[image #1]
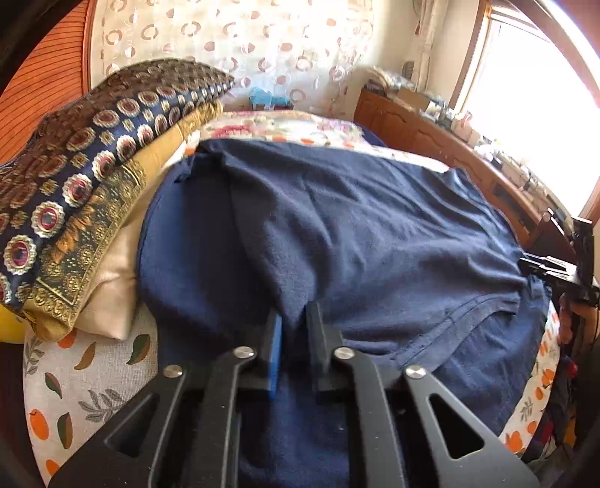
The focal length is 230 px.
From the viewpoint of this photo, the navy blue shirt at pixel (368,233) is 174 mm away.
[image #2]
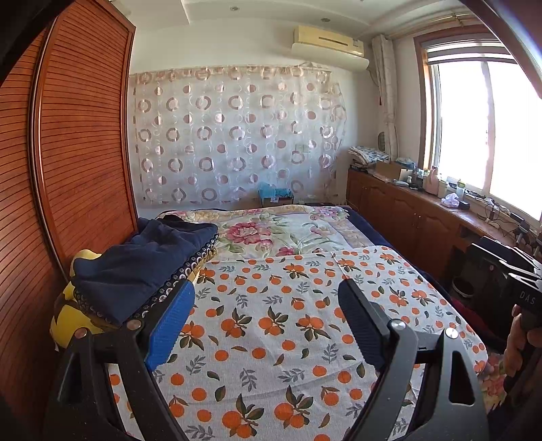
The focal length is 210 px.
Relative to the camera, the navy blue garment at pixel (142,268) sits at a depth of 262 mm.
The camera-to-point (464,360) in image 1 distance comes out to 124 mm.
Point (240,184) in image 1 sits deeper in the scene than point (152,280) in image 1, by 64 mm.
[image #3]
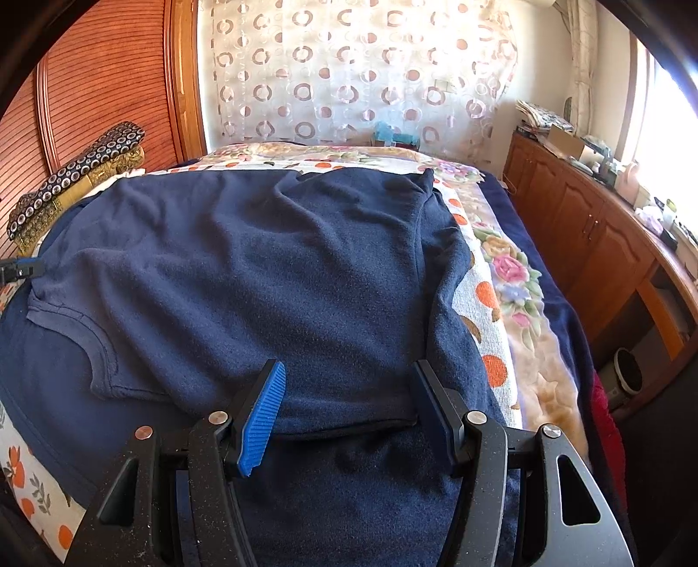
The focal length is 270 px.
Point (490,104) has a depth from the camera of 1330 mm.
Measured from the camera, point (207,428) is 67 mm away.
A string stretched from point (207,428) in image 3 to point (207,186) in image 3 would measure 268 mm.
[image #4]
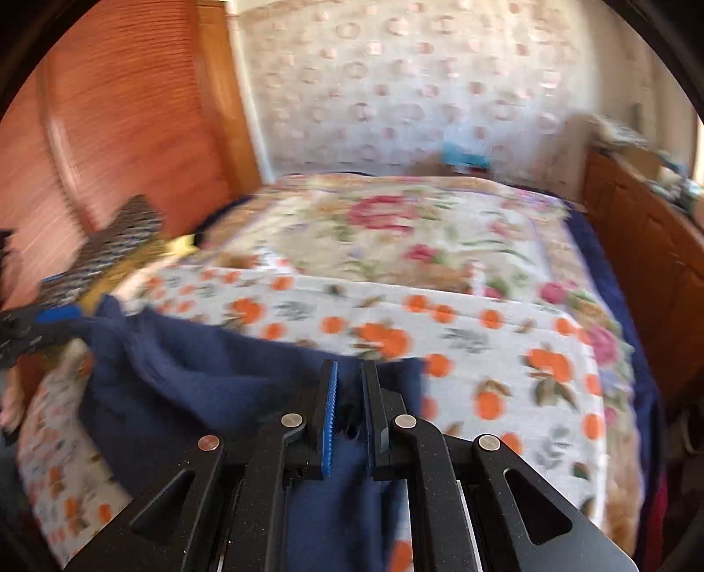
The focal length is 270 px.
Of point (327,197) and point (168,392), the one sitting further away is point (327,197).
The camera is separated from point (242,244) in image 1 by 143 mm.
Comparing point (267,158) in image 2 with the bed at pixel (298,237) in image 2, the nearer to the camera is the bed at pixel (298,237) in image 2.
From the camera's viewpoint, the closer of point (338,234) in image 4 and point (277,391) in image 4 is point (277,391) in image 4.
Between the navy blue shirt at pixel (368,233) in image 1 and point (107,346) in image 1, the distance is 197 mm.
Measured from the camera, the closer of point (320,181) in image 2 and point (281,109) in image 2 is point (281,109) in image 2.
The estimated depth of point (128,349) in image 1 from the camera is 97 mm.
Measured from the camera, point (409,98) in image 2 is 1462 mm away.
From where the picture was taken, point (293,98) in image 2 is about 1823 mm away.
